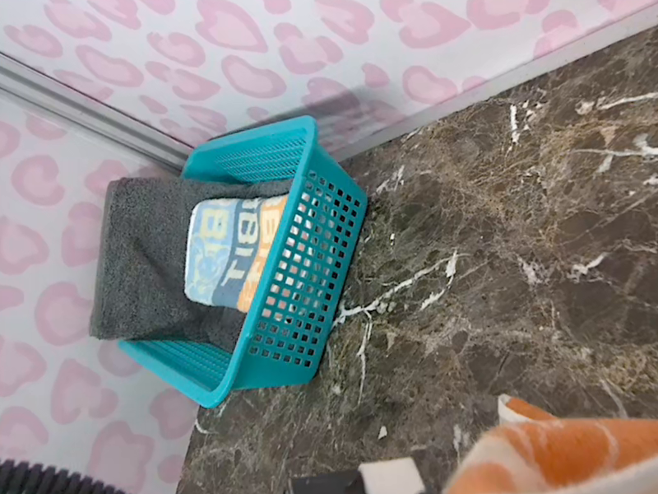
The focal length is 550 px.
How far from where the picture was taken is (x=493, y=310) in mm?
413

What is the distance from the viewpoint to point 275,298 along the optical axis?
0.526 meters

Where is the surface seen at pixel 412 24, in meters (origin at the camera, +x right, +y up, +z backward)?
(0.080, 0.194, -0.498)

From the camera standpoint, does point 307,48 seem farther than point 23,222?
No

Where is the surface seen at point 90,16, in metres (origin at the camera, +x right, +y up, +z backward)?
(-0.239, 0.227, -0.630)

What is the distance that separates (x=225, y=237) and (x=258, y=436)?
0.227m

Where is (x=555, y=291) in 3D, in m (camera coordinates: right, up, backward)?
(0.162, -0.030, -0.371)

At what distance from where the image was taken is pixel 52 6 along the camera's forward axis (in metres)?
0.633

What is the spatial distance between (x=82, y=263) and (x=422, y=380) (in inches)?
20.29

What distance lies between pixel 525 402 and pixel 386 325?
182mm

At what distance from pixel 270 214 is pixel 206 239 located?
0.124 m

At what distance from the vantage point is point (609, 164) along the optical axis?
0.363m

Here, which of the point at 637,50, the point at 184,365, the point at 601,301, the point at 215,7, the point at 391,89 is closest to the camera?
the point at 601,301

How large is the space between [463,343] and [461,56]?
0.262 m

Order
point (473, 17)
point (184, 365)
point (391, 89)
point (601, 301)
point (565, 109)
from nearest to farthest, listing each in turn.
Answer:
point (601, 301), point (565, 109), point (473, 17), point (391, 89), point (184, 365)

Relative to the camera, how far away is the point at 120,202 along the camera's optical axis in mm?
764

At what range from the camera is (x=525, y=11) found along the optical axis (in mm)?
442

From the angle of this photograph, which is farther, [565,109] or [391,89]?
[391,89]

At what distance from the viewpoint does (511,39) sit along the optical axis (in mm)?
476

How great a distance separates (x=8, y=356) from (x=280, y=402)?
336mm

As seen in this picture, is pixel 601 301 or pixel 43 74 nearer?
pixel 601 301

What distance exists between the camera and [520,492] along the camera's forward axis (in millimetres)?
91

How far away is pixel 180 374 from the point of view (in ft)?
1.897
